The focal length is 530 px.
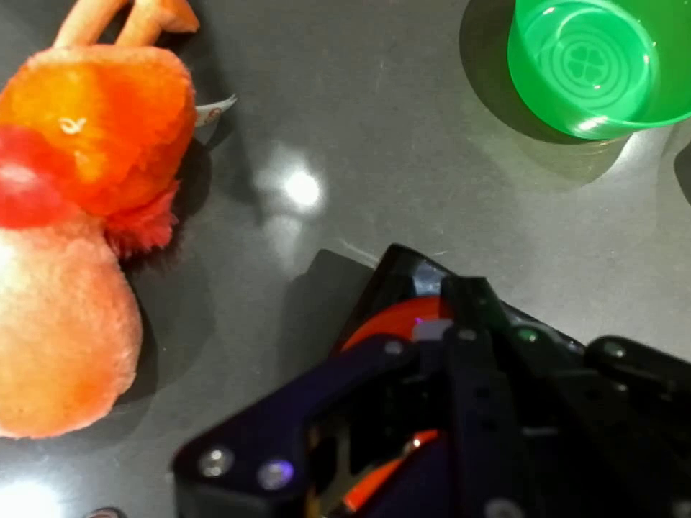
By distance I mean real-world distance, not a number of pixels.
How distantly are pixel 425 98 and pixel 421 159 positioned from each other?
0.04m

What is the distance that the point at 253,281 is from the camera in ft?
0.93

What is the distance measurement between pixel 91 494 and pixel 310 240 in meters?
0.16

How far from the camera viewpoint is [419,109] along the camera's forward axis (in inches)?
12.00

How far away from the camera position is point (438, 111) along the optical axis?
0.30m

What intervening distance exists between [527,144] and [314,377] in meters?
0.24

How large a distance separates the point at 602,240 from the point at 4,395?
0.968 feet

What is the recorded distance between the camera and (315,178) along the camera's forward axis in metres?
0.29

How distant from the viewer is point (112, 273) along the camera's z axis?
0.24m

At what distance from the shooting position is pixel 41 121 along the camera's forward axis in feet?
0.71

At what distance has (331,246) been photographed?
0.29 meters

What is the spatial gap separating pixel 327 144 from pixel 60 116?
0.433 ft

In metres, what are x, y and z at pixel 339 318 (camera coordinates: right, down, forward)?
(-0.003, 0.031, 0.280)

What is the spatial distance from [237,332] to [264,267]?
0.118ft

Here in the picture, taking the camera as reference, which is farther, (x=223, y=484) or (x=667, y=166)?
(x=667, y=166)

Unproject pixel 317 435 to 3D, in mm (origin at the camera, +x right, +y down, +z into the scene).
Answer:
(-5, 32, 95)

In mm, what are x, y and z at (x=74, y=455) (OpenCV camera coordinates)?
(-130, 95, 263)

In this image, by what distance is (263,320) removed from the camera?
10.97 inches

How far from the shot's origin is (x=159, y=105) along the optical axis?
228 millimetres

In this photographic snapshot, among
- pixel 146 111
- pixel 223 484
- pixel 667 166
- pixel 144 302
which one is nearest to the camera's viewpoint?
pixel 223 484

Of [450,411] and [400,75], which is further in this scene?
[400,75]

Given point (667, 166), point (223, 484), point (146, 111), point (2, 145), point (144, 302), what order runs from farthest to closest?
point (667, 166), point (144, 302), point (146, 111), point (2, 145), point (223, 484)

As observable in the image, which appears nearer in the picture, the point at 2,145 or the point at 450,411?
the point at 450,411
